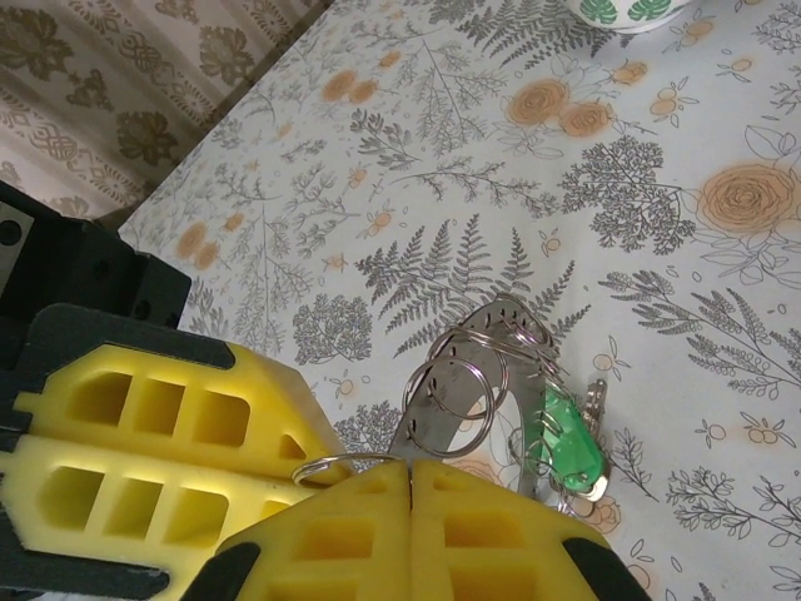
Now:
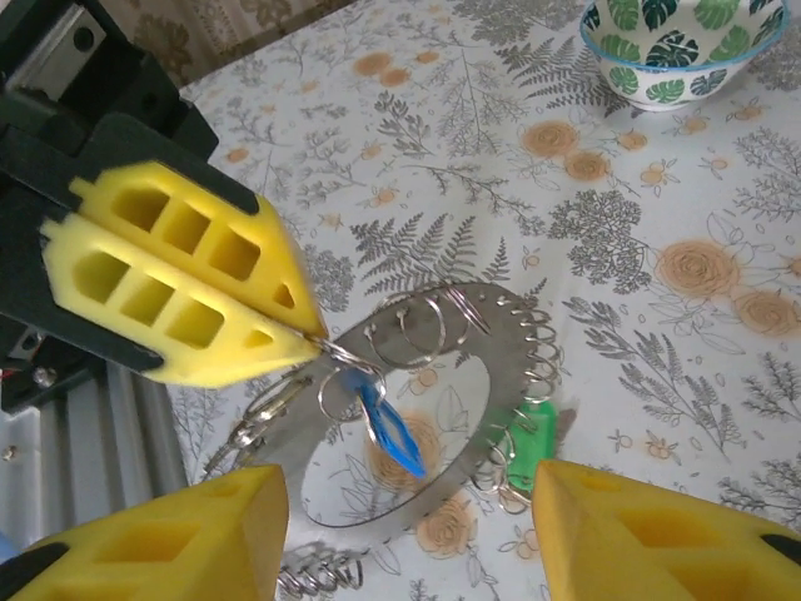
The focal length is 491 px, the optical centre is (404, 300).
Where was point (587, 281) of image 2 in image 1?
[620, 250]
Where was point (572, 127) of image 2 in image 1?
[558, 80]
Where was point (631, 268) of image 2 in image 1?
[668, 220]
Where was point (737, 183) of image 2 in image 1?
[771, 79]
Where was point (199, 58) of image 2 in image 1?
[182, 135]
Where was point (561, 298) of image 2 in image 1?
[596, 279]
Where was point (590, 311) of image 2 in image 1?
[632, 284]
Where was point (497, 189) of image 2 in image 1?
[495, 176]
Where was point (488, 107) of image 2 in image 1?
[464, 89]
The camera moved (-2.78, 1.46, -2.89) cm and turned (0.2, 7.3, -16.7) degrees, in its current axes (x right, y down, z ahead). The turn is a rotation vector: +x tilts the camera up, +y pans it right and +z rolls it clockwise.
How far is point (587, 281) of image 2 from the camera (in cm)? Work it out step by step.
Same point in image 1: (620, 250)
Lens distortion: small
Without the rotation = (620, 250) rotated by (-0.2, -7.3, 16.7) degrees = (554, 306)
Parallax in x = 554 - 587 = -33 px
Pixels from centre = 554 - 404 = 150 px
Depth = (focal length * move right - pixels from centre * move ahead) / parallax = (491 * (-2.78) - 150 * (-2.89)) / (-33) = (-1364.98 - (-433.5)) / (-33) = -931.48 / (-33) = 28.2 cm
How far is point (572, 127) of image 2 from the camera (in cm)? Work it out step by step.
Same point in image 1: (558, 80)
Lens distortion: small
Without the rotation = (558, 80) rotated by (-0.2, -7.3, 16.7) degrees = (546, 133)
Parallax in x = 546 - 572 = -26 px
Pixels from centre = 546 - 404 = 142 px
Depth = (focal length * move right - pixels from centre * move ahead) / parallax = (491 * (-2.78) - 142 * (-2.89)) / (-26) = (-1364.98 - (-410.38)) / (-26) = -954.6 / (-26) = 36.7 cm
